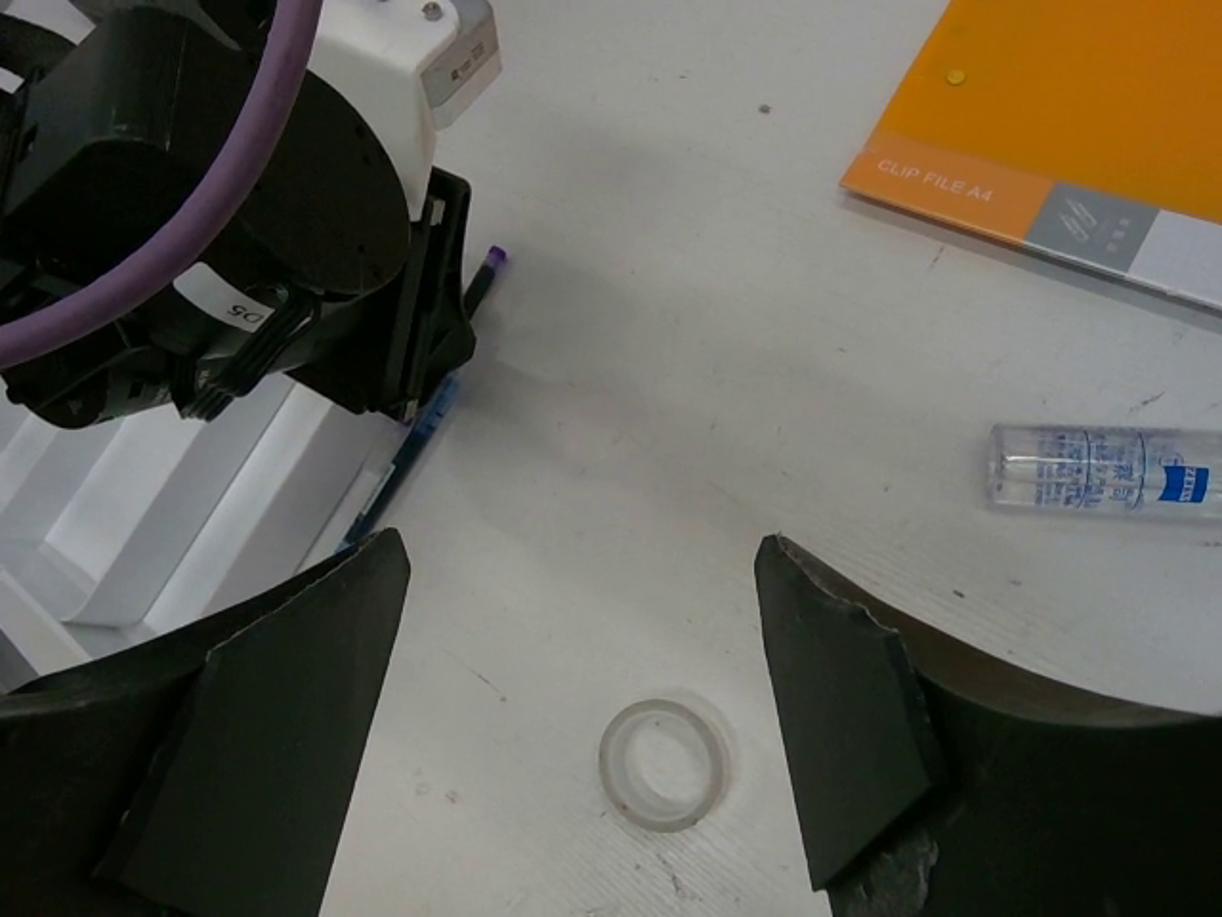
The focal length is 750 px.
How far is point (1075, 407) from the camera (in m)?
0.31
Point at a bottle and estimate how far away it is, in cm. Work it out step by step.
Location: (1075, 469)
Edges: (1103, 513), (1107, 428)
Size in pixels = sqrt((1107 - 1103)^2 + (513 - 428)^2) = 85 px
Real size: about 3.3 cm
Depth = focal length * real size / size in pixels = 750 * 3.3 / 85 = 29.1 cm
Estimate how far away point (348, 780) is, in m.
0.12
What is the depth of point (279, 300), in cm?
17.3
